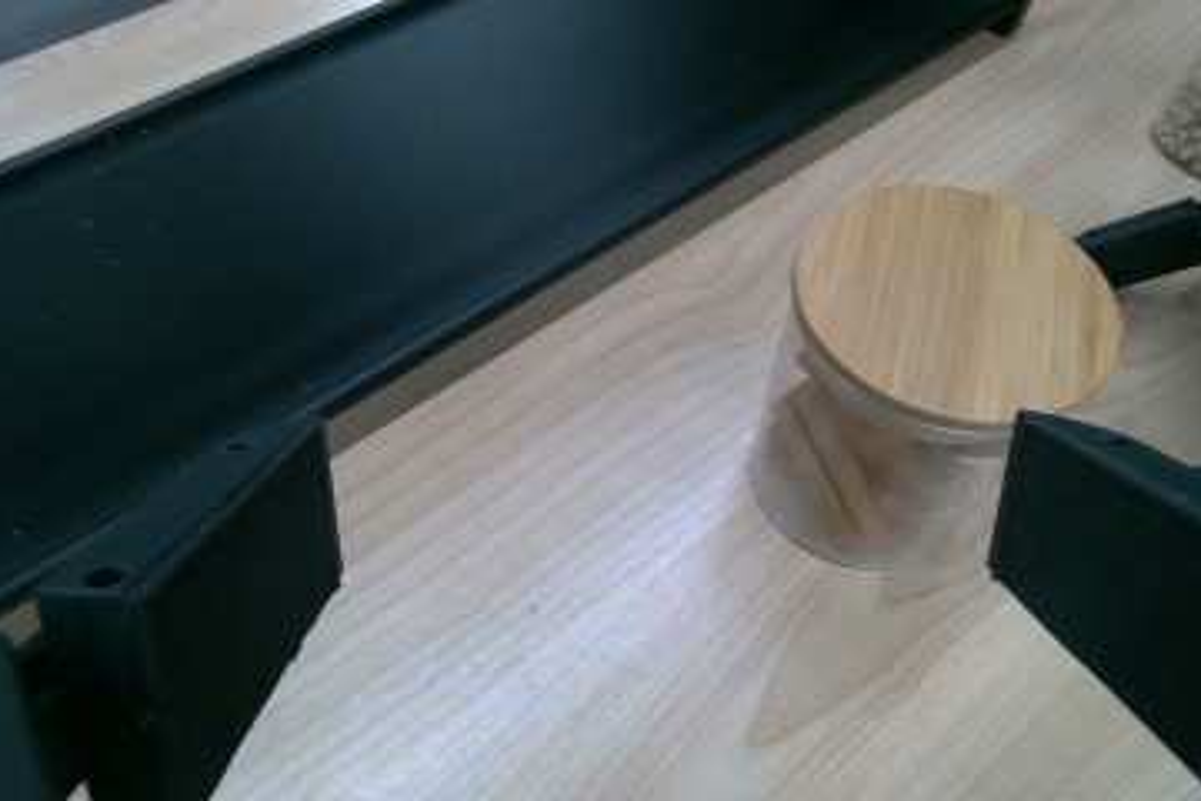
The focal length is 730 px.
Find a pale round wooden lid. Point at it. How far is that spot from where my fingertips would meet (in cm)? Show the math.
Where the fingertips would meet: pixel (649, 449), depth ≈ 11.4 cm
Pale round wooden lid: pixel (959, 308), depth ≈ 13.8 cm
Ahead = object depth − fingertip depth = 13.8 − 11.4 = 2.4 cm
Right of the fingertips ≈ 6.1 cm
Down from the fingertips ≈ -2.5 cm
Distance = √(ahead² + right² + down²) = √(2.4² + 6.1² + (-2.5)²) = 7.0 cm
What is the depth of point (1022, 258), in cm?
14.5
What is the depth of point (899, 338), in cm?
13.5
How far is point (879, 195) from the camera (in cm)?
15.5
